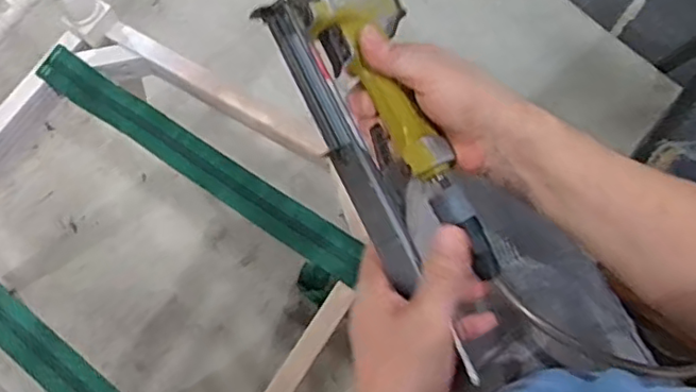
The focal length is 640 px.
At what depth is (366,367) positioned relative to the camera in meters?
0.393

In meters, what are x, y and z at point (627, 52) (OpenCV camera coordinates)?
(0.507, -0.263, 1.177)

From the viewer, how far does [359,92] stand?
1.610ft

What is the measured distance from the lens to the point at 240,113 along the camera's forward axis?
2.404 ft

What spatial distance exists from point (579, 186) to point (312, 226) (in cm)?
32.3

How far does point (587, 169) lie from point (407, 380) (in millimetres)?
195

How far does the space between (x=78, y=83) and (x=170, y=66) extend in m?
0.112

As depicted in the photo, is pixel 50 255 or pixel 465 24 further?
pixel 465 24

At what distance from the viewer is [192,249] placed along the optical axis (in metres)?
1.096

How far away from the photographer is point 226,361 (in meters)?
1.077

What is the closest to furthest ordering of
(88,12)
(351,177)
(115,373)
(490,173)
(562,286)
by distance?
(351,177)
(490,173)
(562,286)
(88,12)
(115,373)

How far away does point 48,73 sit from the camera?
2.395ft

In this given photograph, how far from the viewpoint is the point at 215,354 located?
3.509 ft

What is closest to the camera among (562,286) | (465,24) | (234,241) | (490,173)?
(490,173)

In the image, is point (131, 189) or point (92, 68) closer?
point (92, 68)

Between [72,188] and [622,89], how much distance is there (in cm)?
102.3

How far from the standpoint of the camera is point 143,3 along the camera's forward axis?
3.827ft

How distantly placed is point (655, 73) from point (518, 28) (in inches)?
9.96

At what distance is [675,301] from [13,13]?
0.653 m

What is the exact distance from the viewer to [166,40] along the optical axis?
116.5 cm

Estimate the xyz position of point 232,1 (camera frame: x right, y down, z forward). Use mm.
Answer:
(-228, -382, 1210)

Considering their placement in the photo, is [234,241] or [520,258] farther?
[234,241]

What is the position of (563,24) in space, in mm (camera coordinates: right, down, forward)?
(402, -322, 1197)
